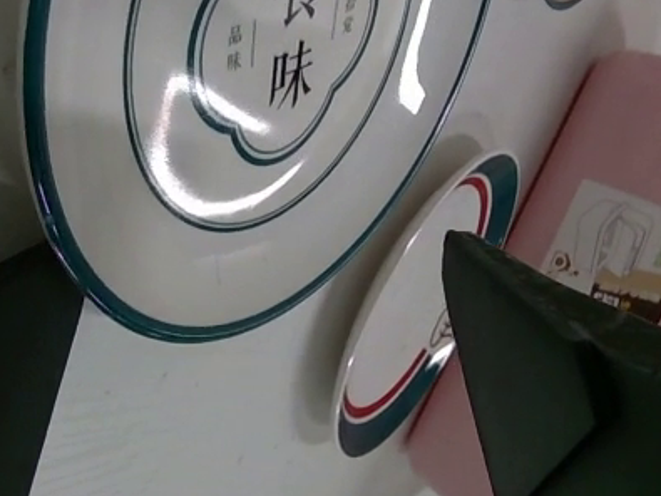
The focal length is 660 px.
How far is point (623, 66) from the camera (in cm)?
46.7
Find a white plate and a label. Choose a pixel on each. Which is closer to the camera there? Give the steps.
White plate: at (402, 344), depth: about 37.8 cm
Label: at (621, 248), depth: about 43.5 cm
Comparison: 37.8 < 43.5
Closer to the camera: white plate
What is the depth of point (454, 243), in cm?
13.9
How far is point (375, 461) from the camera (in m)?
0.451
